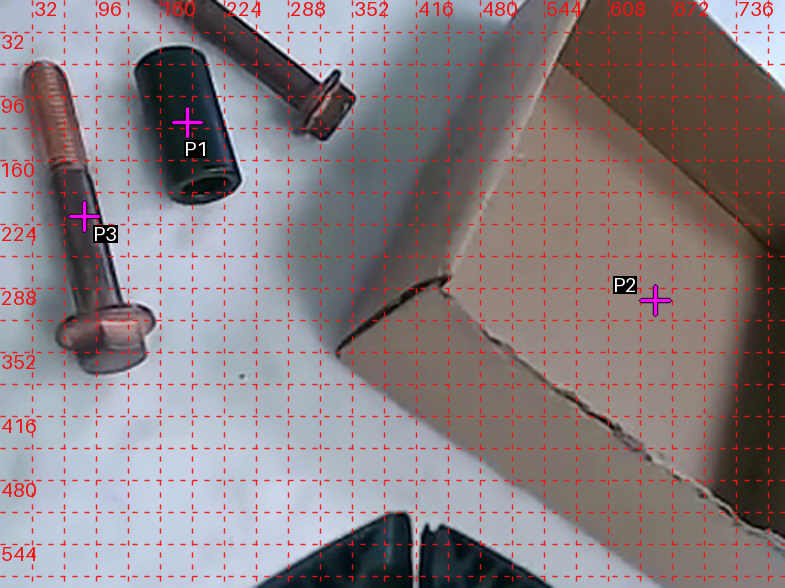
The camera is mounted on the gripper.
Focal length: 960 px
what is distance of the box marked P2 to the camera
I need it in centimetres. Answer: 31.4 cm
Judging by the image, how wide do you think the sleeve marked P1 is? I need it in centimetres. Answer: 1.6 cm
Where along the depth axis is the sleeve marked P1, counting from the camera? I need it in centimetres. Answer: 22.0 cm
